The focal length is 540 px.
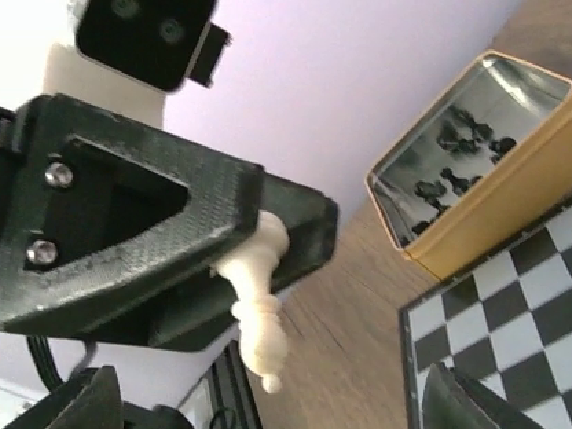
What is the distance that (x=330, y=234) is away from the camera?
0.123m

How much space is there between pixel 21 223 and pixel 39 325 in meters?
0.028

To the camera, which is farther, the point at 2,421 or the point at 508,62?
the point at 508,62

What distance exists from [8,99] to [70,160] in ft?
1.815

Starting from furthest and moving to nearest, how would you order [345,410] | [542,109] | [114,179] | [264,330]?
[542,109] > [345,410] > [114,179] > [264,330]

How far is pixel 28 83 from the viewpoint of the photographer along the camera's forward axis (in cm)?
61.3

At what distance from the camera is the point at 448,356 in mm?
382

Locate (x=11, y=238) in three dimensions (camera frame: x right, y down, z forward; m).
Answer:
(-0.074, 0.007, 0.142)

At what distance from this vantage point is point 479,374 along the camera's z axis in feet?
1.149

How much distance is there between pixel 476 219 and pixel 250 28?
407 millimetres

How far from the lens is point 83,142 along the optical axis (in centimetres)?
13.9

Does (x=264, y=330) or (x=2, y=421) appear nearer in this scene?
(x=264, y=330)

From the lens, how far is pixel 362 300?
55.0 centimetres

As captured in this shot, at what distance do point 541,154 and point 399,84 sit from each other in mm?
370

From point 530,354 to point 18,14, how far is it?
0.614 metres

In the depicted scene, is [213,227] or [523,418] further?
[213,227]

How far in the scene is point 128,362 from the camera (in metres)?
0.740

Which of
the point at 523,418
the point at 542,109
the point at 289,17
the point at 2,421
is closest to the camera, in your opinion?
the point at 523,418

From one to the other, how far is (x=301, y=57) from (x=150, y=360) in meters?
0.465

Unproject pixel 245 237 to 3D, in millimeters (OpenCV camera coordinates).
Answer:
(-8, 4, 106)

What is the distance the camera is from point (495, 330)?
363 millimetres

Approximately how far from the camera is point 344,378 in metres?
0.492

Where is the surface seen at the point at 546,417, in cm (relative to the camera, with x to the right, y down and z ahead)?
(14.1, 11.0, 29.5)
